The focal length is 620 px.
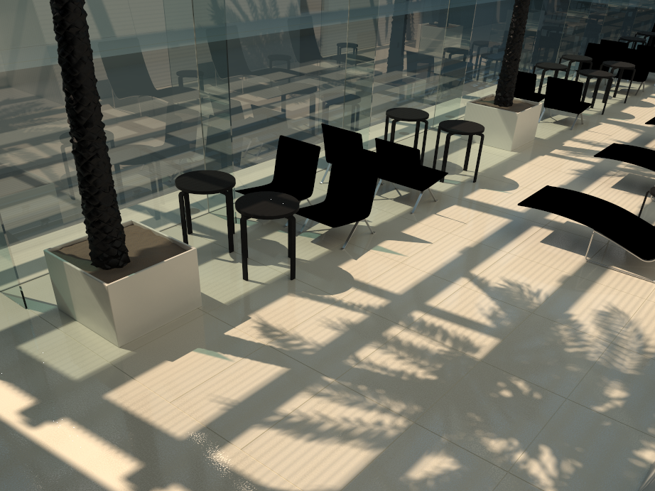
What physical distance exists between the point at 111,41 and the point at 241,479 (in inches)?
186

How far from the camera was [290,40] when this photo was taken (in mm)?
8729

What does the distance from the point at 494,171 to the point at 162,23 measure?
18.4 feet

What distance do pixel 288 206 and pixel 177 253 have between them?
131 centimetres

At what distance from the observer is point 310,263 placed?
7217 mm

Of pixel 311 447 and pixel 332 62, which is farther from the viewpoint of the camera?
pixel 332 62

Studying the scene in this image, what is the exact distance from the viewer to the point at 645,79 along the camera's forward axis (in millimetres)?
15875

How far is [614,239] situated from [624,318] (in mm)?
1224

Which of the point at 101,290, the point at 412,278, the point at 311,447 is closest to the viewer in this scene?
the point at 311,447

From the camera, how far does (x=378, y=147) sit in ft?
28.6

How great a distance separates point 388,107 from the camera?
11039 millimetres

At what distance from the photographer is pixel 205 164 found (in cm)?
812

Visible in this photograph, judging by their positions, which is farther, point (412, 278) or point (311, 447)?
point (412, 278)

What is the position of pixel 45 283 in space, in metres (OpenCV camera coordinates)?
(-2.98, 0.41, 6.58)

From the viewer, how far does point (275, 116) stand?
8.91 metres

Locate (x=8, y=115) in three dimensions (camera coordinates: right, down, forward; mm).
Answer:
(-2966, -1181, 6066)

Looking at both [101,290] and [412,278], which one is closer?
[101,290]

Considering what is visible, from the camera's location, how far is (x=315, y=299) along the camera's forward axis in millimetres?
6497

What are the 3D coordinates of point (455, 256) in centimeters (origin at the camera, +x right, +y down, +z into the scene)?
(154, 13, 754)

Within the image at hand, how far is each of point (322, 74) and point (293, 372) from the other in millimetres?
5385

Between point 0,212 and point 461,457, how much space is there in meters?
4.93

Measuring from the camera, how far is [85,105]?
5.07 metres

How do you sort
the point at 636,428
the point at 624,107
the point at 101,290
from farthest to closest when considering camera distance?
the point at 624,107 > the point at 101,290 > the point at 636,428
